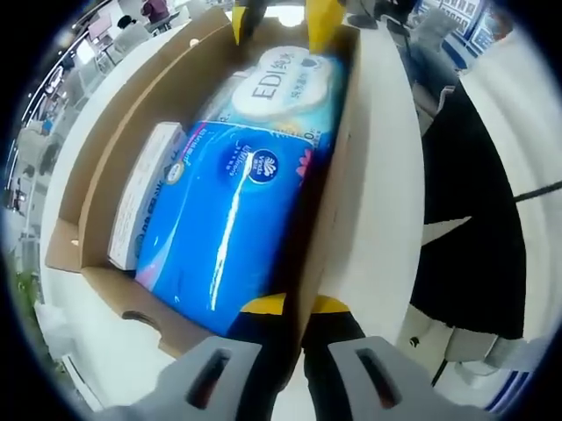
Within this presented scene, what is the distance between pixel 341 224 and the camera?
15.9cm

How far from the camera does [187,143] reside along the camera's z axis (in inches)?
4.42

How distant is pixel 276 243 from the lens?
10.1cm

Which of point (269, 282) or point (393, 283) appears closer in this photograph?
point (269, 282)

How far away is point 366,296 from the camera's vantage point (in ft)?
0.474

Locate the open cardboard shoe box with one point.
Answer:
(97, 175)

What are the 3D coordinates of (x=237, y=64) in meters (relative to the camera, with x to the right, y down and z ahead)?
(-0.067, -0.187, 0.170)

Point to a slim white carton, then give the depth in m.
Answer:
[145,197], 0.100 m

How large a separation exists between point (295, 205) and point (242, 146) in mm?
49

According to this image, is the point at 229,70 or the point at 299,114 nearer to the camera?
the point at 299,114

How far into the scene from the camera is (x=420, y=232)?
0.155 m

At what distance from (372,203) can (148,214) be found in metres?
0.189

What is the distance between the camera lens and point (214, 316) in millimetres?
88

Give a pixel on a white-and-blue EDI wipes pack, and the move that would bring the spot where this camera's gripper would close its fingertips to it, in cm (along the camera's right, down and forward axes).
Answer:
[281, 83], offset (-0.5, -15.1, -0.6)

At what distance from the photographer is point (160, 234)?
9.8cm

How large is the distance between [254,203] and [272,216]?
1.2 cm

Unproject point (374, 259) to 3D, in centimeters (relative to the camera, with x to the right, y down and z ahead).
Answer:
(7.5, 4.1, 15.1)

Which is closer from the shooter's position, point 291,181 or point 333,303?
point 333,303

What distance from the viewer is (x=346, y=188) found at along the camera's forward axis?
0.544 feet

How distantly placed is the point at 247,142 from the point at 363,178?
0.114m

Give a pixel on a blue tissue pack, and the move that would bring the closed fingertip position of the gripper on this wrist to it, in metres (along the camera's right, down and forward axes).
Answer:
[233,210], offset (-0.029, -0.052, -0.026)
